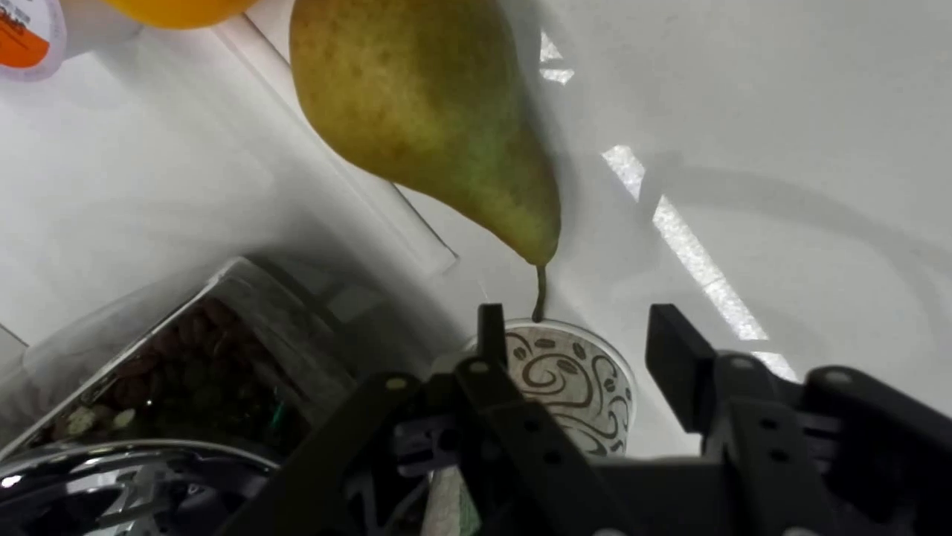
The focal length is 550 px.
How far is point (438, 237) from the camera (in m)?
0.229
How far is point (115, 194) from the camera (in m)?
0.254
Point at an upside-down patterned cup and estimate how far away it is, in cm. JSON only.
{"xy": [565, 380], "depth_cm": 21.4}
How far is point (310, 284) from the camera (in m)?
0.256
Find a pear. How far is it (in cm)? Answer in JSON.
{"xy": [445, 112], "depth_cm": 14.5}
